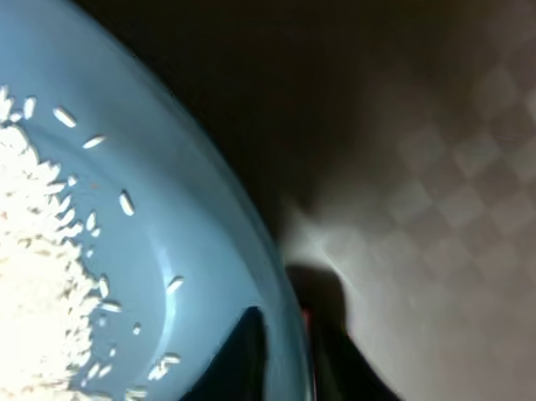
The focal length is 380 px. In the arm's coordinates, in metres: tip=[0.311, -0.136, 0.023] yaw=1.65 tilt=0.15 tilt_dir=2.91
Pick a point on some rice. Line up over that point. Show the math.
Rice: at (2, 285)
Where the gripper would land: (281, 271)
Offset right in the image ≈ -0.078 m
Offset up in the image ≈ 0.003 m
Image right, in the arm's axes = (cos(yaw), sin(yaw)) = (cos(1.65), sin(1.65)) = (-0.079, 0.997)
Image up, in the arm's axes = (-sin(yaw), cos(yaw)) = (-0.997, -0.079)
Move = offset right × image right + offset up × image up = -0.078 × (-0.079, 0.997) + 0.003 × (-0.997, -0.079) = (0.003, -0.078) m
Target = tip + move = (0.311, -0.136) + (0.003, -0.078) = (0.314, -0.214) m
Length of the move = √(0.003² + (-0.078)²) = 0.078 m
Lined up before the move (within 0.02 m)? 0.078 ≥ 0.02, so no
